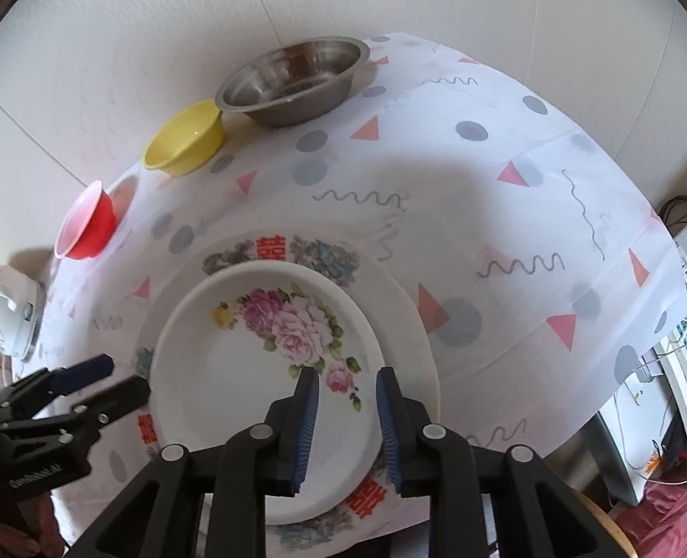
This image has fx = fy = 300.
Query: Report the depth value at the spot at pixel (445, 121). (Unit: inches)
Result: 9 inches
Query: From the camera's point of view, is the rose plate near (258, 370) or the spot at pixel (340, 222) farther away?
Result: The spot at pixel (340, 222)
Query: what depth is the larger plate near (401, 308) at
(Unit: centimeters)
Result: 14 centimeters
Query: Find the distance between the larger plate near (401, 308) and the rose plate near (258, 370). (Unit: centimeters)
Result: 10 centimeters
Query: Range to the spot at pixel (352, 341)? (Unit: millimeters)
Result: 152 millimeters
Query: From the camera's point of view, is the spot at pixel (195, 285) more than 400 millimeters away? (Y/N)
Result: N
